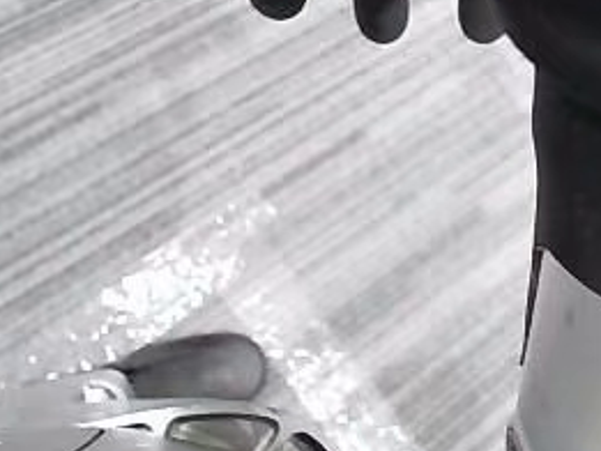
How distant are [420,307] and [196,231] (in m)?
0.188

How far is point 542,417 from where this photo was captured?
8.3 centimetres

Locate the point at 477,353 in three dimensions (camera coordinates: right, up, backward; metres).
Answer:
(0.150, -0.109, -0.574)

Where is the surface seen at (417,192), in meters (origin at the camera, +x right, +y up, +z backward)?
(0.100, 0.029, -0.587)

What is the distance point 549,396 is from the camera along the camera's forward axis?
0.263 ft

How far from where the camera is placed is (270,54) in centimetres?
59.0

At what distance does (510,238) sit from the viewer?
23.20 inches

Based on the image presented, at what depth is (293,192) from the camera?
579mm

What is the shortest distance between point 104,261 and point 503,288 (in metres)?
0.317

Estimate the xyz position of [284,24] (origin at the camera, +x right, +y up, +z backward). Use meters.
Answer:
(-0.011, 0.169, -0.595)

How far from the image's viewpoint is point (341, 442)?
21.90 inches

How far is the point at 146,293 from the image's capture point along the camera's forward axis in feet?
1.837

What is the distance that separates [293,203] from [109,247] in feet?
0.454

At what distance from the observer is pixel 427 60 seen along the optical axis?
0.604 m

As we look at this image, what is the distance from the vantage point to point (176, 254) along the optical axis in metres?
0.565

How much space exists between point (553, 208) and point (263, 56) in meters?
0.538

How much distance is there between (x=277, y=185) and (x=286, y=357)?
137 millimetres
